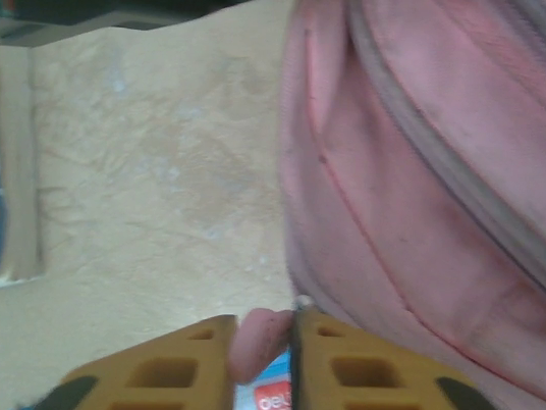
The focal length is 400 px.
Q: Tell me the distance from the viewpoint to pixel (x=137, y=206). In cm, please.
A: It's 21.1 centimeters away.
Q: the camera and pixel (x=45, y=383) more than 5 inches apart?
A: yes
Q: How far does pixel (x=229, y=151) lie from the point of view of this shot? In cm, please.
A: 19.7 centimeters from the camera.
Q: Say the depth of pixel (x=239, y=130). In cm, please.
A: Roughly 19.7 centimeters.
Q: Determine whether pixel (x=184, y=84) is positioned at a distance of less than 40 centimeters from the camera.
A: yes
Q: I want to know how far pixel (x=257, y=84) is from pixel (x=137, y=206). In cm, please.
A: I get 9.0 centimeters.
